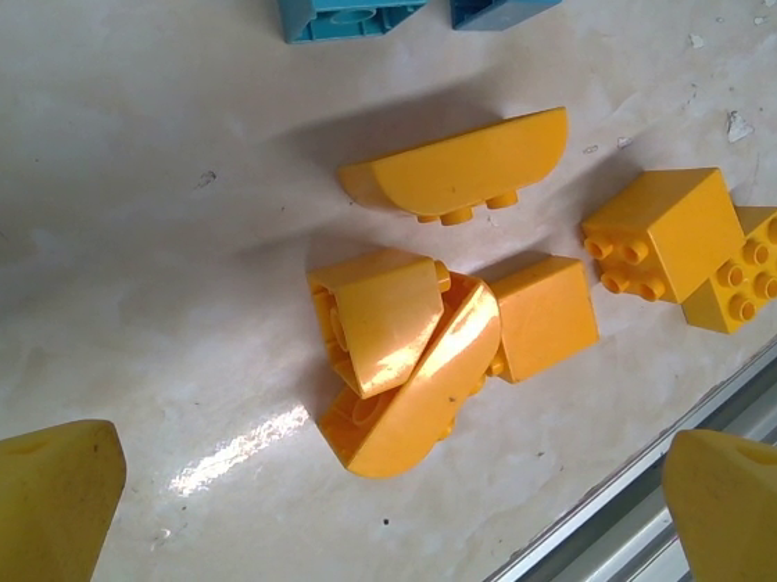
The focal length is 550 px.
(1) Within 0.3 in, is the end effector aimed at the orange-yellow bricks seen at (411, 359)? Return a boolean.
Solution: false
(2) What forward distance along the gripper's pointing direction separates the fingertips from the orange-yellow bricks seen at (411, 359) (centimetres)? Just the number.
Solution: 5.1
